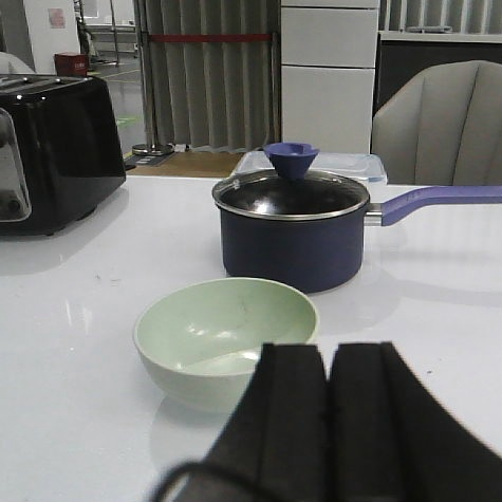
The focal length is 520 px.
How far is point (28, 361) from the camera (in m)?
0.434
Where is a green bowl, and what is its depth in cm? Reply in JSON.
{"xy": [200, 337], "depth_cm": 46.0}
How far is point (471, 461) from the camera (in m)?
0.078
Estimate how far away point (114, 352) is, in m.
0.450
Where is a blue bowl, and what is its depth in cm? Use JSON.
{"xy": [292, 159], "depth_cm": 55.7}
